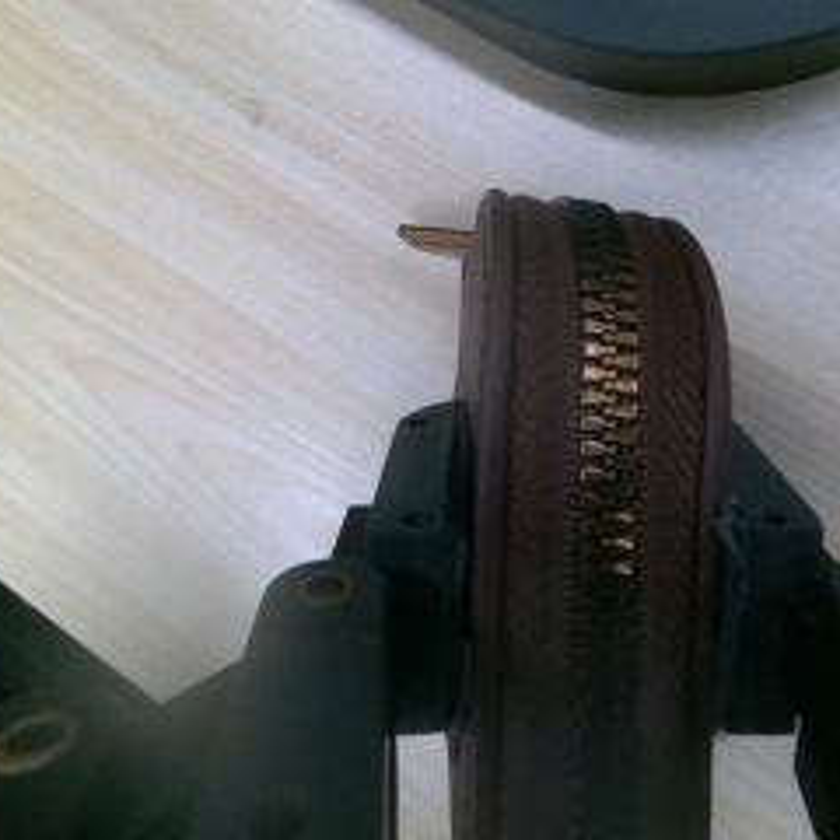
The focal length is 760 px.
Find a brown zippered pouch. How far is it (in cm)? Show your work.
Position in the image: (593, 372)
Edges: (474, 516), (709, 520)
Size in the image = √((709 - 474)² + (520 - 516)²) = 235 px
Actual size ≈ 2.5 cm
Distance from the camera = focal length · actual size / size in the image = 760 · 2.5 / 235 = 8.1 cm
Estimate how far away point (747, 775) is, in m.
0.16
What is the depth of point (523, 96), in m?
0.15
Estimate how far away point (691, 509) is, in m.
0.08
